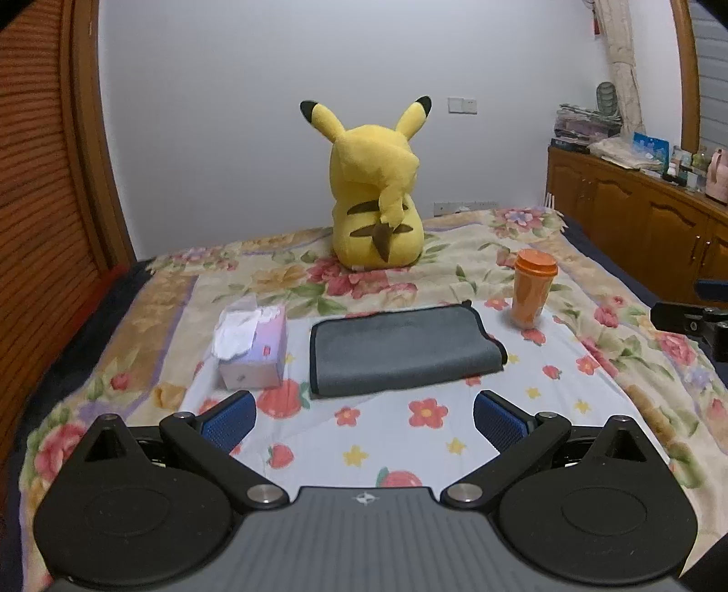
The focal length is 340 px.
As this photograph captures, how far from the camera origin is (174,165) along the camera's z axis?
1463mm

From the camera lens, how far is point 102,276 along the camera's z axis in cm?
72.7

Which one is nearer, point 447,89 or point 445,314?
point 445,314

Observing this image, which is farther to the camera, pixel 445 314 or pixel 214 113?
pixel 214 113

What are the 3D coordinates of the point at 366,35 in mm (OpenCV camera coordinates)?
(-2, -1396, 1265)

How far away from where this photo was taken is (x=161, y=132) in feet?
4.41

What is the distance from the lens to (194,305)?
72.6 centimetres

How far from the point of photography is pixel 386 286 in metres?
0.78

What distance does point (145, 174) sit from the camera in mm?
1447

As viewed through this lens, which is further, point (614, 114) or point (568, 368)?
point (614, 114)

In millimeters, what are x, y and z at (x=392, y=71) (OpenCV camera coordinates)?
(128, -1235, 1392)

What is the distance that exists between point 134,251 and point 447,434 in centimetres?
203.2

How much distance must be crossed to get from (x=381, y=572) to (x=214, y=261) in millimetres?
1020

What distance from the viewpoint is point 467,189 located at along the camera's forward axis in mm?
1803

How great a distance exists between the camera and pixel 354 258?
2.691 feet

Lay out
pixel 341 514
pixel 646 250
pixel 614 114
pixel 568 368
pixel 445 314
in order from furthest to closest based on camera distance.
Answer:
pixel 614 114 > pixel 646 250 > pixel 445 314 > pixel 568 368 > pixel 341 514

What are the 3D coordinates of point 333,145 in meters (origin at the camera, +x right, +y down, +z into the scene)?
(-0.080, -0.401, 0.728)

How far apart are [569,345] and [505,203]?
63.22 inches

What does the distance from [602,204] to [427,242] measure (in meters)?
1.15

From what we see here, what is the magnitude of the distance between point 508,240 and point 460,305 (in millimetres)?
480

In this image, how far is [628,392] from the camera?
0.42 m

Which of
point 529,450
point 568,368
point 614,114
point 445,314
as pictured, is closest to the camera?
point 529,450

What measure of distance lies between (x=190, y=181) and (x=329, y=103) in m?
0.83
